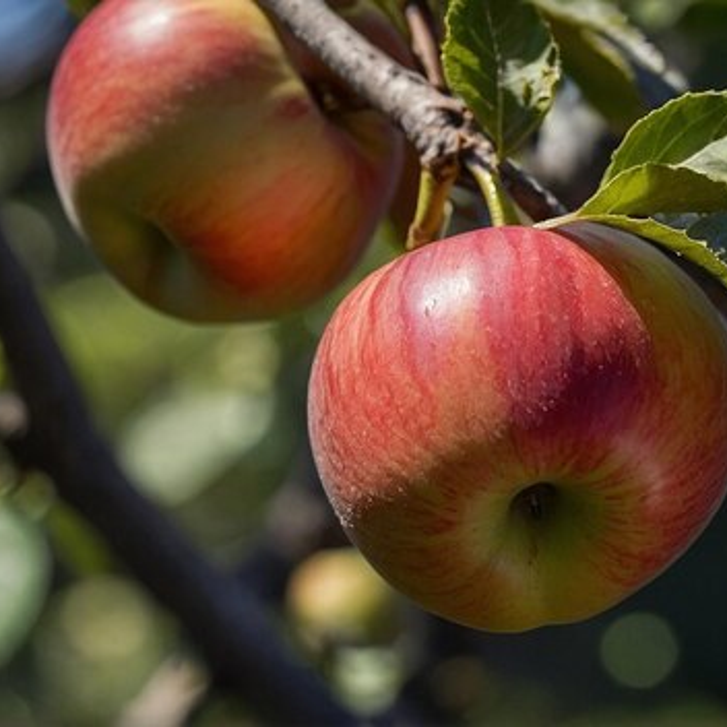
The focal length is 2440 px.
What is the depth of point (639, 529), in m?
0.42
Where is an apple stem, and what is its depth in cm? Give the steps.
Location: (430, 205)
Edges: (416, 248), (445, 166)
Size in pixels = sqrt((445 - 416)^2 + (248 - 166)^2) = 87 px
Physical size ≈ 1.6 cm
Depth = focal length * physical size / size in pixels = 2440 * 1.6 / 87 = 44.9 cm
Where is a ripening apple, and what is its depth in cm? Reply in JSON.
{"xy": [525, 422], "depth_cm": 40.5}
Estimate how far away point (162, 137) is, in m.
0.49
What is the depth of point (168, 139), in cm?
48.6
